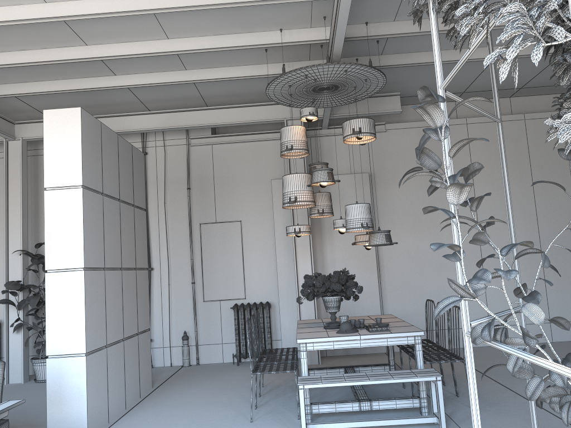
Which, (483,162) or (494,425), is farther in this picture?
(483,162)

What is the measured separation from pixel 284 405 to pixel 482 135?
18.9 feet

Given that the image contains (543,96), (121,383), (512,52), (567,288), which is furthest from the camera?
(543,96)

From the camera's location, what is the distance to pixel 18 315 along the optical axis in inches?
297

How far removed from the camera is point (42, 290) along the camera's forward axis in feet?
27.8

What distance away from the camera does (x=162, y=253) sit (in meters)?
8.47

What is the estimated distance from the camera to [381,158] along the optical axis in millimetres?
8531

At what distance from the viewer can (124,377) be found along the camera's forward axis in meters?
5.68

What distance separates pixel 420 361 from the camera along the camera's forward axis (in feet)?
15.6

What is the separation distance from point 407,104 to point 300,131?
159 inches

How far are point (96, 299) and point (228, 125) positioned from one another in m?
3.90

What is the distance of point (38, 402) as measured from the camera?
6.30 meters

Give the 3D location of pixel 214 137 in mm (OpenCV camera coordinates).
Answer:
(-1243, -1340, 8645)

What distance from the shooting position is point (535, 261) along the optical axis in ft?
27.1

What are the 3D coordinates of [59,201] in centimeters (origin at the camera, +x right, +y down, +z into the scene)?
(-224, -12, 492)

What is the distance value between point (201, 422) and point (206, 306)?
11.3 feet

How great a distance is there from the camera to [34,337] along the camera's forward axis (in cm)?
838

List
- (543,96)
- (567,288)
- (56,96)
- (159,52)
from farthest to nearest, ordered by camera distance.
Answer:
(543,96), (567,288), (56,96), (159,52)

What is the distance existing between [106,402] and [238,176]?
444 centimetres

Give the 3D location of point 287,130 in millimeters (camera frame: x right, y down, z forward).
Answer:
(23, -968, 5743)

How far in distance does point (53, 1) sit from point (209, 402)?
4647 millimetres

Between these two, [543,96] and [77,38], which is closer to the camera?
[77,38]

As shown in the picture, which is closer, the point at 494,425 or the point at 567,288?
the point at 494,425
